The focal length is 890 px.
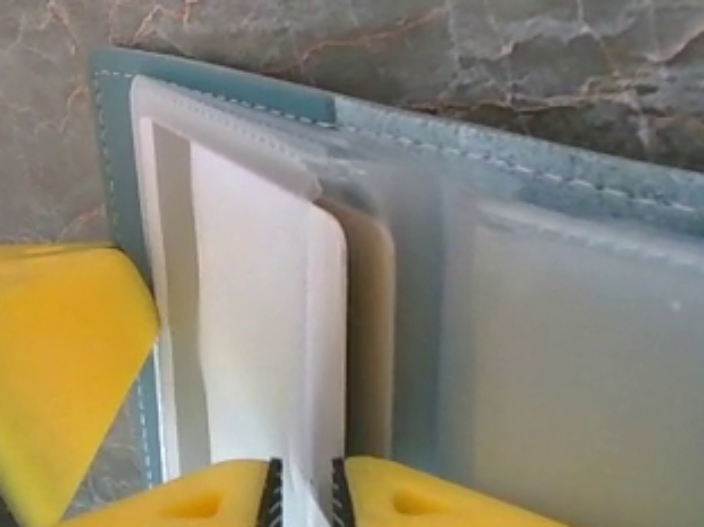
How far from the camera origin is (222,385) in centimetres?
12.6

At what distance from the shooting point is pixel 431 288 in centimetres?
9.1

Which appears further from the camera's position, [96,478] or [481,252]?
[96,478]

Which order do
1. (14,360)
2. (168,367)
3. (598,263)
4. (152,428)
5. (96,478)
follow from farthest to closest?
1. (96,478)
2. (152,428)
3. (168,367)
4. (14,360)
5. (598,263)

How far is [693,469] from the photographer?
74 mm

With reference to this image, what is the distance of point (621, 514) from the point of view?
80 millimetres

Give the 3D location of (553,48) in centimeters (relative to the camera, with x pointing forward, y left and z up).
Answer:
(8.5, -2.0, 2.1)

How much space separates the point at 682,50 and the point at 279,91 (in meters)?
0.05

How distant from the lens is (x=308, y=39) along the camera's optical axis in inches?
4.19

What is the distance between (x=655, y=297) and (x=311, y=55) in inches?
2.10

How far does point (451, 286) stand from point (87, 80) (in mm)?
83

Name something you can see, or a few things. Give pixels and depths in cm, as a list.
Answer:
- soft teal folding card holder (634, 378): 7.6 cm
- pale grey-white plastic card (252, 308): 11.5 cm

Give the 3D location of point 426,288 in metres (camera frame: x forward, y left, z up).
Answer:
(0.091, -0.007, -0.002)

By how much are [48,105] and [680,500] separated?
12.3 centimetres

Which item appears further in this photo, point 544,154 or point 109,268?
point 109,268

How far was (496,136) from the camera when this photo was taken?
9.2 centimetres

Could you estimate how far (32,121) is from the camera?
160 millimetres

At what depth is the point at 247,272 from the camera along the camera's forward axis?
114mm
